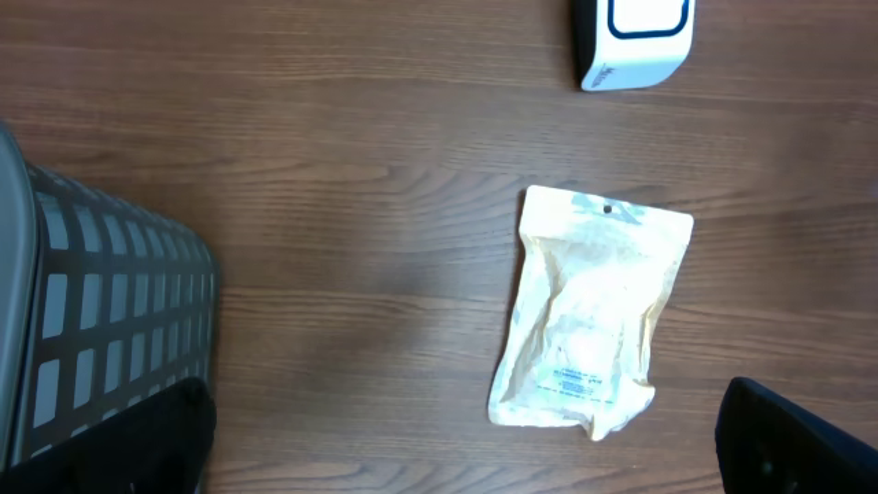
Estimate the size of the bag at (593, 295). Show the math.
Actual span ≈ 21.6 cm
Edges: (571, 424), (610, 200)
Apparent span = √((610 − 571)² + (424 − 200)²) = 227 px
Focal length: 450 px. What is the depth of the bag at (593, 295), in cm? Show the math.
Depth = focal length × actual span / apparent span = 450 × 21.6 / 227 = 42.8 cm
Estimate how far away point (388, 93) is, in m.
0.44
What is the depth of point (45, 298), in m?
0.17
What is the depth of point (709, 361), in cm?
44.8
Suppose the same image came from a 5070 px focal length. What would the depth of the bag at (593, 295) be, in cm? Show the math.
Depth = focal length × actual span / apparent span = 5070 × 21.6 / 227 = 482.4 cm
